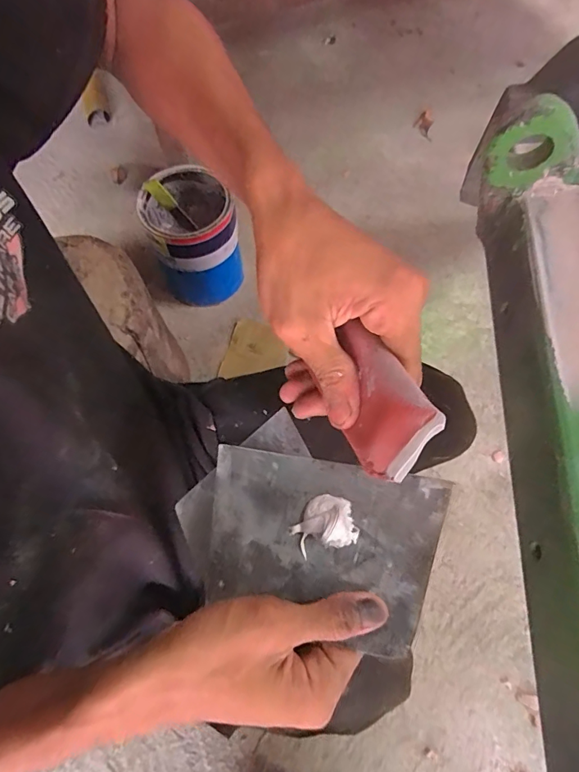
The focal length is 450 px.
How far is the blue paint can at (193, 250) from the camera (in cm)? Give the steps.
Opposite edges: (168, 167), (224, 301)
True size ≈ 27.7 cm
Size in pixels = √((224 − 168)² + (301 − 167)²) = 145 px
Distance from the camera = focal length × true size ÷ size in pixels = 450 × 27.7 ÷ 145 = 86.0 cm
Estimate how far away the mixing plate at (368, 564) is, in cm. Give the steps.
Opposite edges: (211, 534), (431, 570)
True size ≈ 12.8 cm
Size in pixels = √((431 − 211)² + (570 − 534)²) = 223 px
Distance from the camera = focal length × true size ÷ size in pixels = 450 × 12.8 ÷ 223 = 25.8 cm
